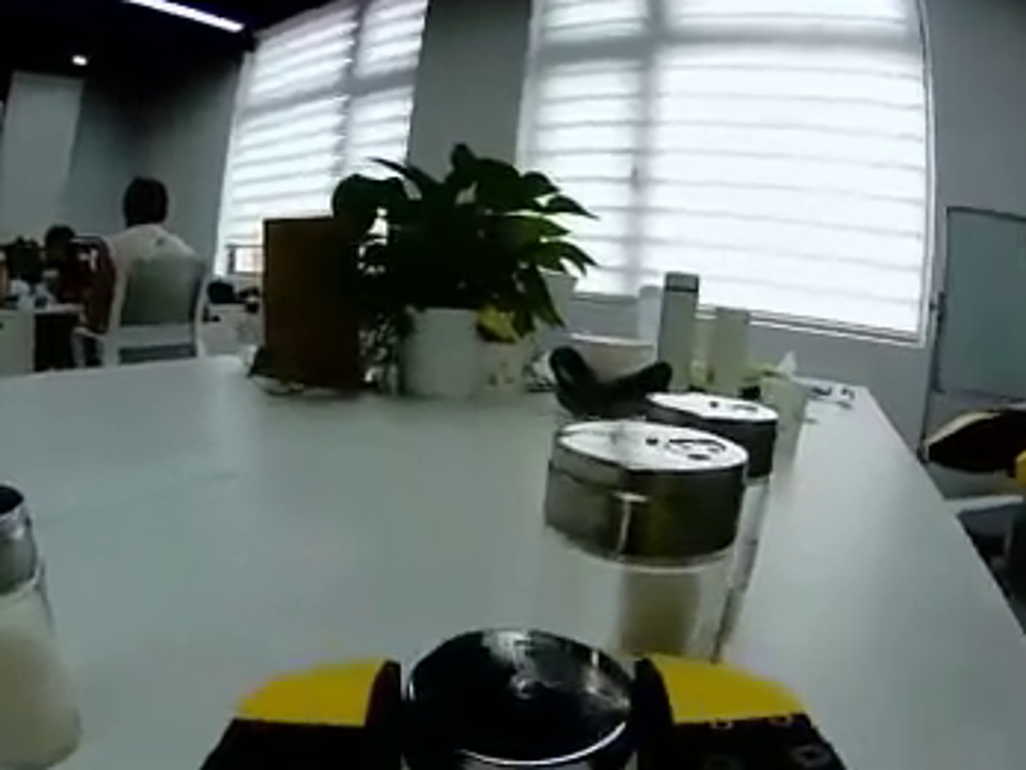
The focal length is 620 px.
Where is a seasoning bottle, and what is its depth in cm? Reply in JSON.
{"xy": [644, 500], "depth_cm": 13.8}
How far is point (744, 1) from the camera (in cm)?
205.2
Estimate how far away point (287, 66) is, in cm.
343.7
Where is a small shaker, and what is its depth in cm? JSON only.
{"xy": [514, 721], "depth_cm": 10.3}
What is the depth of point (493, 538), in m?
0.39
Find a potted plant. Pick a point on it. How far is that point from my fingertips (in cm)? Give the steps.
Where the fingertips would meet: pixel (512, 629), depth: about 12.4 cm
Potted plant: pixel (461, 243), depth: about 83.7 cm
Ahead = object depth - fingertip depth = 83.7 - 12.4 = 71.3 cm
Right of the fingertips: about -8.5 cm
Down from the fingertips: about -25.2 cm
Total distance = sqrt(ahead^2 + right^2 + down^2) = sqrt(71.3^2 + (-8.5)^2 + (-25.2)^2) = 76.1 cm
